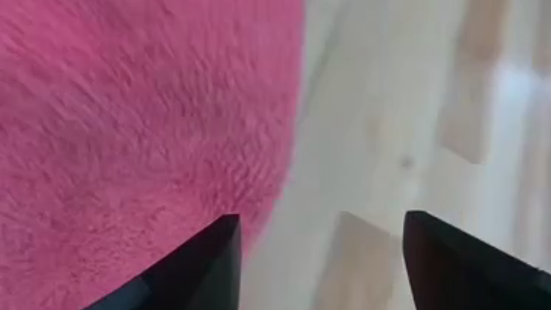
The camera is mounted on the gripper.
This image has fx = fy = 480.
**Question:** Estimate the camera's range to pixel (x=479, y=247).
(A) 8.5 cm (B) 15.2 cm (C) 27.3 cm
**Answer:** (A) 8.5 cm

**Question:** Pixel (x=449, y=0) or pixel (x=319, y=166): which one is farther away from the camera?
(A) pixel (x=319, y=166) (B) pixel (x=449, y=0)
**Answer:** (B) pixel (x=449, y=0)

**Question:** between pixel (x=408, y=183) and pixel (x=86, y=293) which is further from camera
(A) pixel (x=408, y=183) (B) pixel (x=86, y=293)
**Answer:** (A) pixel (x=408, y=183)

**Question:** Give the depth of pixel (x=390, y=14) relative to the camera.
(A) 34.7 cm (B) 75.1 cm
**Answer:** (A) 34.7 cm

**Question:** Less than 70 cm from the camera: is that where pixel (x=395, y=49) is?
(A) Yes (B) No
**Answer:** (A) Yes

